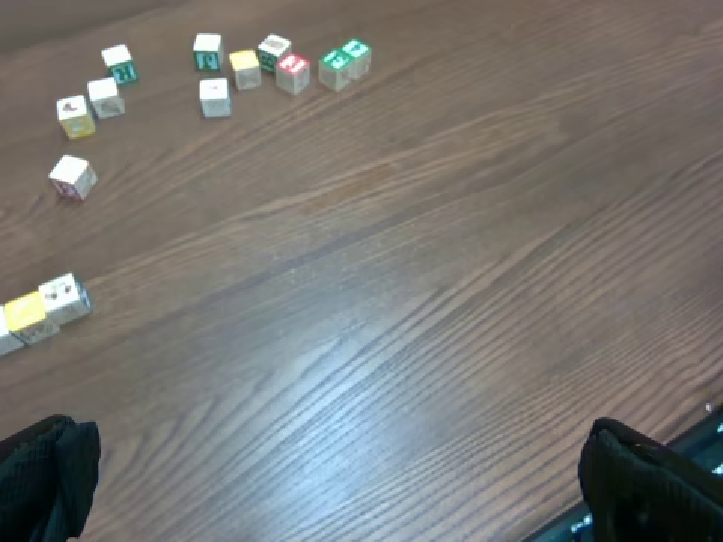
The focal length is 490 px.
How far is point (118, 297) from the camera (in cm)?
45.2
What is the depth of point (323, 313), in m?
0.45
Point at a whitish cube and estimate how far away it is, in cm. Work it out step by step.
Pixel: (68, 306)
Edge pixels: (57, 279), (73, 320)
Size in pixels = √((73 - 57)² + (320 - 279)²) = 44 px
Physical size ≈ 3.8 cm
Distance from the camera = focal length · physical size / size in pixels = 490 · 3.8 / 44 = 42.3 cm
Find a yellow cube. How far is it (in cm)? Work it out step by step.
Pixel: (32, 328)
Edge pixels: (18, 298), (39, 340)
Size in pixels = √((39 - 18)² + (340 - 298)²) = 47 px
Physical size ≈ 4.0 cm
Distance from the camera = focal length · physical size / size in pixels = 490 · 4.0 / 47 = 41.7 cm
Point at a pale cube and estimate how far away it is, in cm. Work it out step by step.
Pixel: (71, 175)
Edge pixels: (62, 195), (84, 160)
Size in pixels = √((84 - 62)² + (195 - 160)²) = 41 px
Physical size ≈ 4.2 cm
Distance from the camera = focal length · physical size / size in pixels = 490 · 4.2 / 41 = 50.2 cm
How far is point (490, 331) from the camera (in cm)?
44.2
